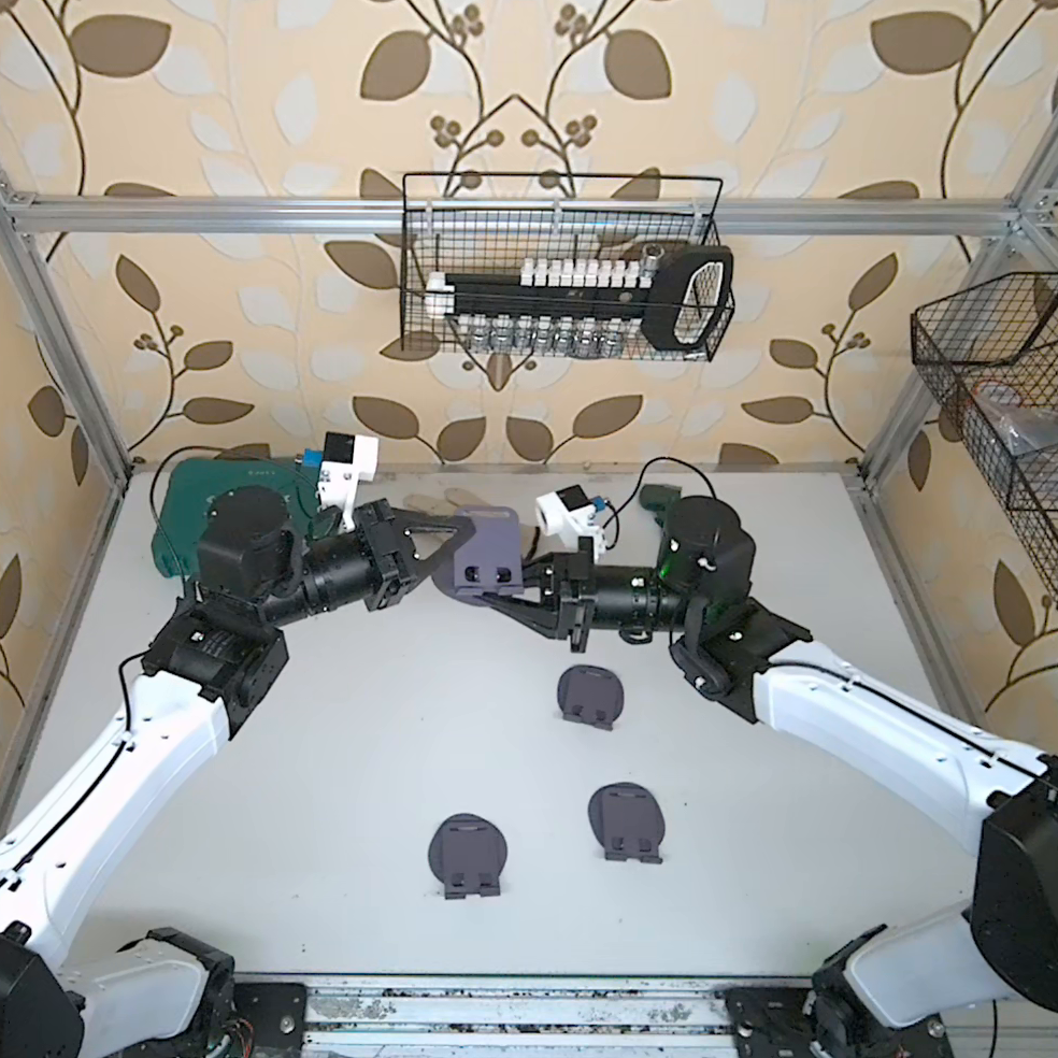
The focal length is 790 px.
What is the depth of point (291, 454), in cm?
123.7
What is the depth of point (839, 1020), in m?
0.653
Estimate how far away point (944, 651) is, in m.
1.076
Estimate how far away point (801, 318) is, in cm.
105.4
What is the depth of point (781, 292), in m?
1.027
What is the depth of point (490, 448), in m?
1.236
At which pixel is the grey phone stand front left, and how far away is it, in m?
(467, 854), 0.855 m
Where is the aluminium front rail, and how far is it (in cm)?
(347, 1034), 77.1 cm
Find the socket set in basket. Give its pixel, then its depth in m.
(675, 297), 0.840 m
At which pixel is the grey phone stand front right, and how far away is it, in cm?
(625, 818), 88.0 cm
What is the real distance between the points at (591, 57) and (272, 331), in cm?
51.1
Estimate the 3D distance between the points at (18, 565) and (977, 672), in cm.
125.1
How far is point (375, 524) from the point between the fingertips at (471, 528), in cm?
10.2
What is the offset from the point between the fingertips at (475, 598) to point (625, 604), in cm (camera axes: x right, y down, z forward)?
12.4, 0.3, -3.8
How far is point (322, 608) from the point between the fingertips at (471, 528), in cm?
14.7
